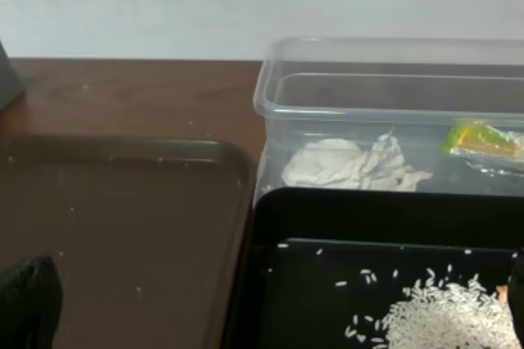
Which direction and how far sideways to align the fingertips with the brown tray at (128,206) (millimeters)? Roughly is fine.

About 119mm left, I think.

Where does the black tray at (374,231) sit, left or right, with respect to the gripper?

From what I can see, right.

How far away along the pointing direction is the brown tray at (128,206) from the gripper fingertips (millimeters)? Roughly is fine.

Roughly 233mm ahead of the tips.

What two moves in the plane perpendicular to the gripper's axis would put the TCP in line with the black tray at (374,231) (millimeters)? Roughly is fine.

You'd move 69mm right and 132mm down.

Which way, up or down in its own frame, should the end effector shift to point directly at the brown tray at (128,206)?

The gripper should go down.

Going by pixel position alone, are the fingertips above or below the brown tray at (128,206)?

In the shot, the fingertips are below the brown tray at (128,206).

